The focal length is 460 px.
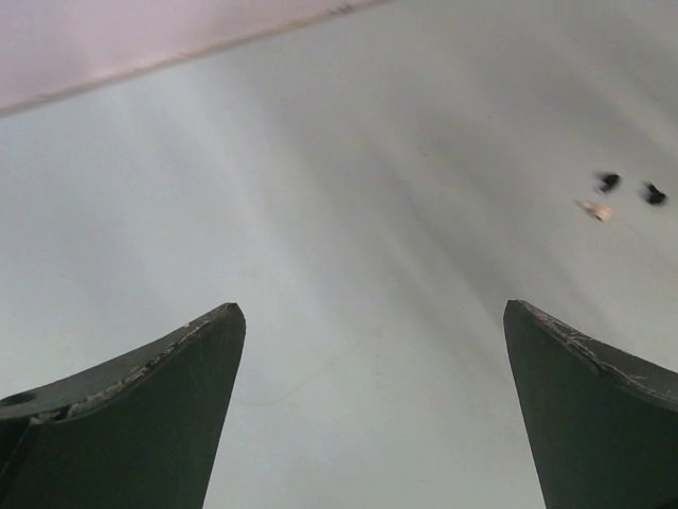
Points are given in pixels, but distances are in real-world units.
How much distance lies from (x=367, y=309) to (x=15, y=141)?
39.8 centimetres

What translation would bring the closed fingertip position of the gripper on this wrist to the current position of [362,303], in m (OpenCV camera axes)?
(0.011, 0.026, 0.268)

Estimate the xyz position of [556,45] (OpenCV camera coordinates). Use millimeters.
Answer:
(301, -289, 602)

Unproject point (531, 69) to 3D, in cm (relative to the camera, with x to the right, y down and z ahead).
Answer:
(25.3, -24.3, 57.7)

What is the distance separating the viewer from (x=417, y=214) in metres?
0.46

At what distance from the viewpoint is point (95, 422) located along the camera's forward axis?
0.254ft

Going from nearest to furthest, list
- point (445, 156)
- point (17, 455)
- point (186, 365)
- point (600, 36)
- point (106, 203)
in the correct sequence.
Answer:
point (17, 455), point (186, 365), point (106, 203), point (445, 156), point (600, 36)

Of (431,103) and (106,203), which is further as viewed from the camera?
(431,103)

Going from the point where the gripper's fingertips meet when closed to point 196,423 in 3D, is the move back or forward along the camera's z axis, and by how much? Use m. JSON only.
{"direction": "back", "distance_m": 0.033}

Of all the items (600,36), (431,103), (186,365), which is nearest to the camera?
(186,365)

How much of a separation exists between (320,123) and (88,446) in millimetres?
477

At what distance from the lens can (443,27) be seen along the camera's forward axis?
1.998ft

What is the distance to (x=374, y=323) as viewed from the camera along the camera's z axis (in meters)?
0.41

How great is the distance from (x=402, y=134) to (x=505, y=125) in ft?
0.42

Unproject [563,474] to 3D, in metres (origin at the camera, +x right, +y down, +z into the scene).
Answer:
(0.051, 0.050, 0.098)

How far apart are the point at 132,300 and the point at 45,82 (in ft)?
0.95

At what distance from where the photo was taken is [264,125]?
513mm

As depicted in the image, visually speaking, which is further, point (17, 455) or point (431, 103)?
point (431, 103)

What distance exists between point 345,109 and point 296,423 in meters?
0.35

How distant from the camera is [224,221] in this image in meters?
0.45

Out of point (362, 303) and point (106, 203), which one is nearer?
point (362, 303)

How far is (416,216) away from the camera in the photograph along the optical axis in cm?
46.3

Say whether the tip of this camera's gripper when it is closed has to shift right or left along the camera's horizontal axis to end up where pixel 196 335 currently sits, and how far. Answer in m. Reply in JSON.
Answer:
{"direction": "left", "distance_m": 0.046}

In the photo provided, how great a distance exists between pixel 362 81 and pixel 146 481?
53.0cm

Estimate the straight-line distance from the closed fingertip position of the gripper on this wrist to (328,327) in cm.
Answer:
26.1

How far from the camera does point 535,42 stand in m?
0.60

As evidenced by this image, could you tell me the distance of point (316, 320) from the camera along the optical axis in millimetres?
408
